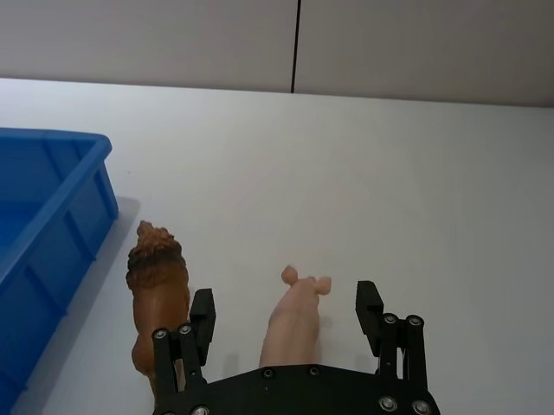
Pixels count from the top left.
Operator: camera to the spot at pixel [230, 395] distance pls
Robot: 10.4 centimetres
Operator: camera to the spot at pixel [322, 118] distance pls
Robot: 45.8 centimetres
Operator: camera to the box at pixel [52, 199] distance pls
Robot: 20.9 centimetres
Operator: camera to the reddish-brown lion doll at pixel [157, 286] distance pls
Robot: 18.5 centimetres
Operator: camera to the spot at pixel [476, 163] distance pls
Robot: 39.6 centimetres
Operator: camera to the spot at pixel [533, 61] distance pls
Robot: 47.5 centimetres
